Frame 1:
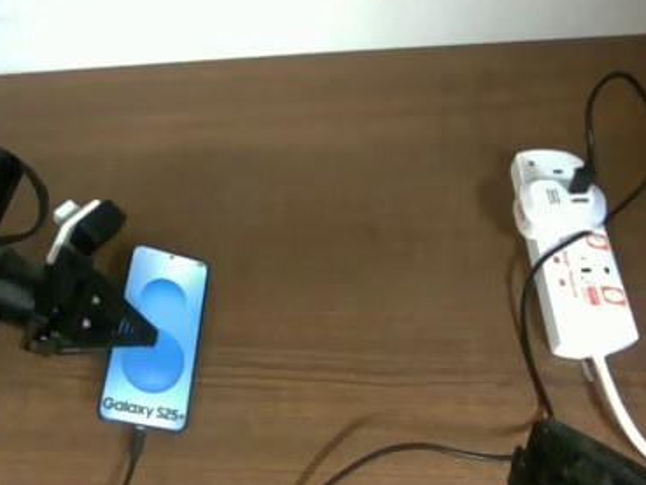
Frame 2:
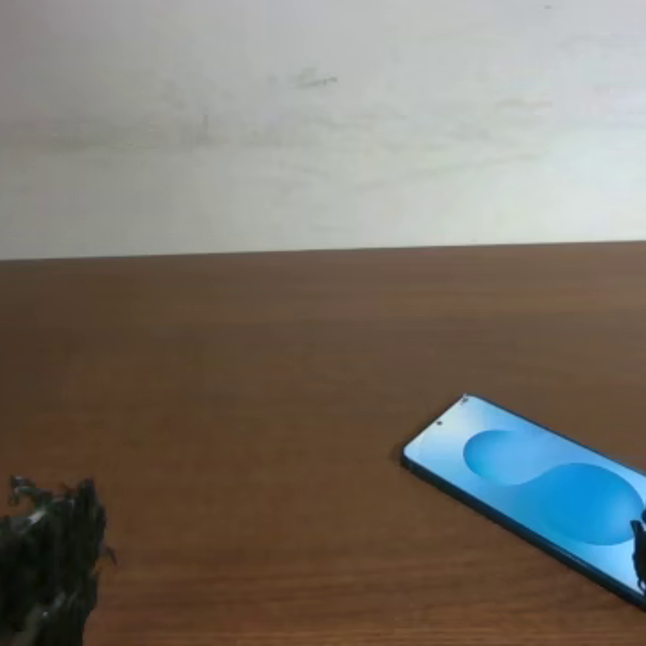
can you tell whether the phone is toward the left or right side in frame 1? left
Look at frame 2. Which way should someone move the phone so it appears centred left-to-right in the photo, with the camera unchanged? left
